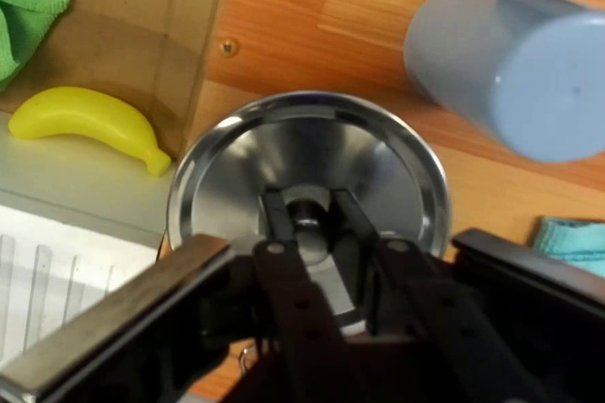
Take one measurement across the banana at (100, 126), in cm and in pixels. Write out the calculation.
True size ≈ 8.4 cm
Opposite edges: (21, 104), (157, 142)
Size in the image = sqrt((157 - 21)^2 + (142 - 104)^2) = 141 px
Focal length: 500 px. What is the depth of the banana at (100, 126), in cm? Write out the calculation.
Depth = focal length * true size / size in the image = 500 * 8.4 / 141 = 29.8 cm
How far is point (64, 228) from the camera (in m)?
0.238
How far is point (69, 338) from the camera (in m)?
0.092
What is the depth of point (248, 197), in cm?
17.6
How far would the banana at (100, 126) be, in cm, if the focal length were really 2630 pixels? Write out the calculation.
Depth = focal length * true size / size in the image = 2630 * 8.4 / 141 = 156.7 cm
